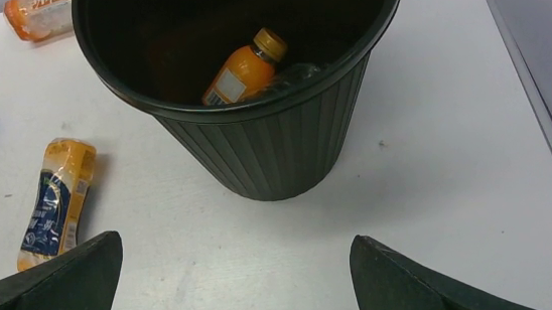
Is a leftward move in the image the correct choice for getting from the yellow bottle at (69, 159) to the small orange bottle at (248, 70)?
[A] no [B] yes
A
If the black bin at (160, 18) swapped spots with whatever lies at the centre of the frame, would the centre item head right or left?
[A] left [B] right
A
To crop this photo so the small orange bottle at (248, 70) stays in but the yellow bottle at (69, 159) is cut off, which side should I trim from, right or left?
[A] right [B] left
B
